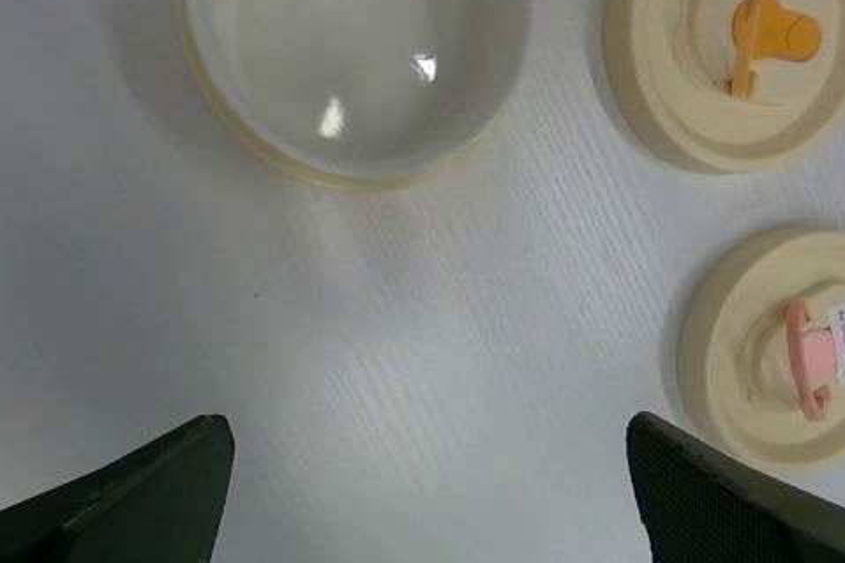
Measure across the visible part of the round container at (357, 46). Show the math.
Physical size ~ 10.7 cm
Edges: (187, 53), (524, 53)
Size in pixels = 524 - 187 = 337 px
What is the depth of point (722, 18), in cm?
27.6
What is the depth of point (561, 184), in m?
0.290
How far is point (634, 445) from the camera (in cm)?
14.7
